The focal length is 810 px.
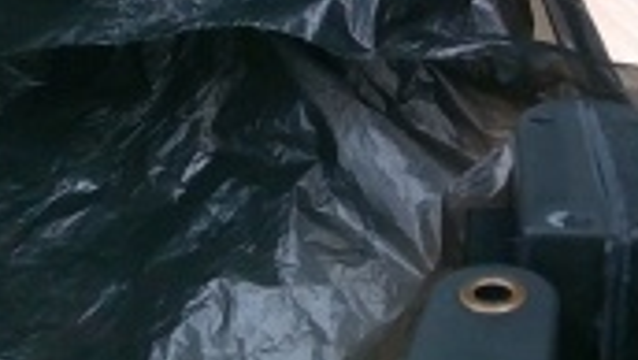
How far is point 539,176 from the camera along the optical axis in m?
0.091

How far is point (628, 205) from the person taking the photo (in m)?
0.081

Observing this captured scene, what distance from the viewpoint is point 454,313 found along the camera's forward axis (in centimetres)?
7.0

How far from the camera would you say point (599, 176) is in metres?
0.089

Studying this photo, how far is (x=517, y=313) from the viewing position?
0.068 meters

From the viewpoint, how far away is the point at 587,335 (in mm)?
79
